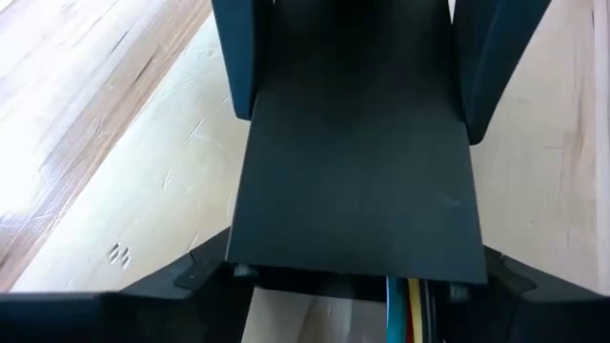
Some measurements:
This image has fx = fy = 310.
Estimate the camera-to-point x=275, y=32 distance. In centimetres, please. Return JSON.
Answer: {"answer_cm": 8.9}
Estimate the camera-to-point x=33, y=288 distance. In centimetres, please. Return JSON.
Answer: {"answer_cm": 12.0}
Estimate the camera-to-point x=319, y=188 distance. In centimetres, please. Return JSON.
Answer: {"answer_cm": 7.2}
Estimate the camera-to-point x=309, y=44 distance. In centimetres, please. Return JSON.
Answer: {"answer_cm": 8.7}
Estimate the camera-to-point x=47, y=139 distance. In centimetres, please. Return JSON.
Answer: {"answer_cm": 13.8}
